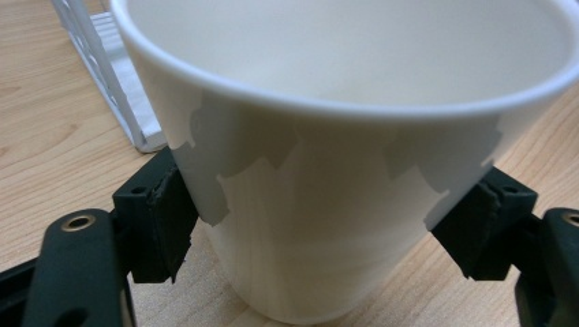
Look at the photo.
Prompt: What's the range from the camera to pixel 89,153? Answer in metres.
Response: The depth is 0.156 metres.

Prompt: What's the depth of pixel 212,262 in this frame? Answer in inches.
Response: It's 4.7 inches away.

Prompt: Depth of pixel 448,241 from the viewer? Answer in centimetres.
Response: It's roughly 8.5 centimetres from the lens.

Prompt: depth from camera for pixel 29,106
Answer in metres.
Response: I'd estimate 0.177 metres.

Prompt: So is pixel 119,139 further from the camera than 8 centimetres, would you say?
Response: Yes.

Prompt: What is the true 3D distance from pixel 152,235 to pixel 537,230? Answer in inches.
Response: approx 3.6 inches

